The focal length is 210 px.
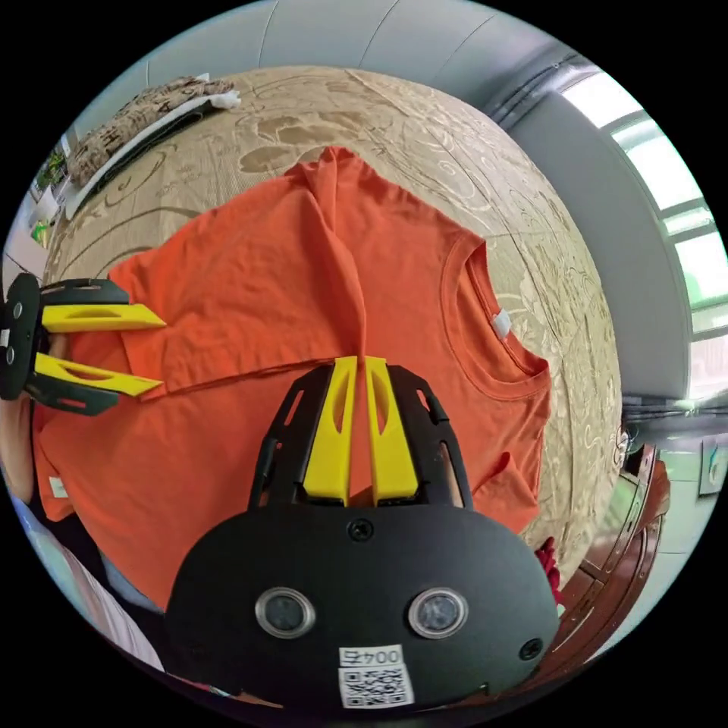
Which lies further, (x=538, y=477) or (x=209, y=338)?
(x=538, y=477)

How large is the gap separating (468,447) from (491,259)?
0.997ft

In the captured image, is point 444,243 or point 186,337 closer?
point 186,337

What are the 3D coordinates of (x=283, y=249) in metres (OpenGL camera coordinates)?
(-0.086, 0.125, -0.191)

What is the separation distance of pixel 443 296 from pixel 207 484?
34.9 cm

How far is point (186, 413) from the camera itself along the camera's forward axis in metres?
0.16

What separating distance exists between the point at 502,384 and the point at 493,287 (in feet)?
0.51

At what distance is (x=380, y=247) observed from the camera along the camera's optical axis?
232 millimetres

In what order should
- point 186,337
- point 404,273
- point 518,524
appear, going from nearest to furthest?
point 186,337 < point 404,273 < point 518,524

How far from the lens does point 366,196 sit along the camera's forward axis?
226 millimetres

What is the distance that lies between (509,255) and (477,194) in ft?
0.48

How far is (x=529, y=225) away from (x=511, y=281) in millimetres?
275

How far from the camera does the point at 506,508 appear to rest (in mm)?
285

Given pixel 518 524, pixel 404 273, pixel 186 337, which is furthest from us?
pixel 518 524

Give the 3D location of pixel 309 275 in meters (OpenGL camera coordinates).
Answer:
(-0.058, 0.095, -0.200)

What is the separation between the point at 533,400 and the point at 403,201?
1.169 feet

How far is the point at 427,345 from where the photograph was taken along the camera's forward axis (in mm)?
244

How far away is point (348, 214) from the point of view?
0.22 metres

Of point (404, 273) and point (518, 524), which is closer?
point (404, 273)

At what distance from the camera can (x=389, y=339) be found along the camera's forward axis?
0.752 ft

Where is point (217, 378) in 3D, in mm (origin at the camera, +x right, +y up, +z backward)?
(-141, -9, -172)

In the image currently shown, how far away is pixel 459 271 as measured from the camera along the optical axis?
0.25 meters

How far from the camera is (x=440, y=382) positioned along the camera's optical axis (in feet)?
0.81
